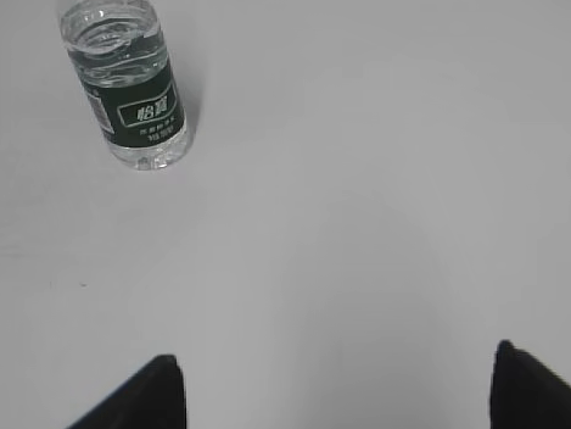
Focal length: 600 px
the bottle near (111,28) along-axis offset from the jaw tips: 29.1 cm.
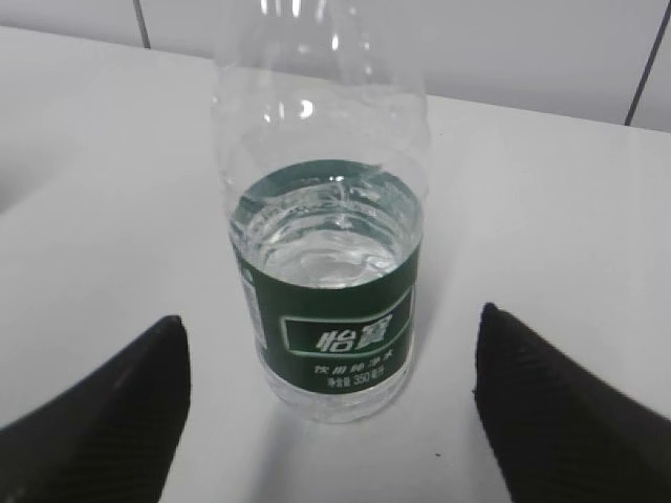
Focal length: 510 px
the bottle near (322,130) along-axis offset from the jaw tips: 26.7 cm.
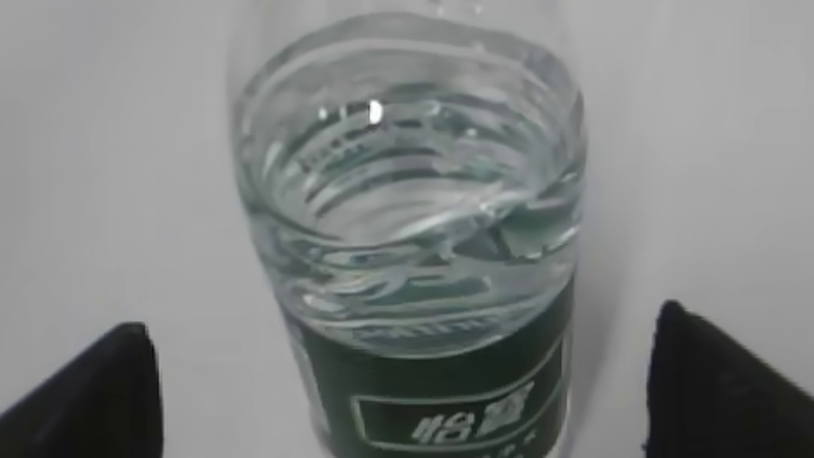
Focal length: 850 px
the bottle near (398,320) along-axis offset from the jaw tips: 1.5 cm.
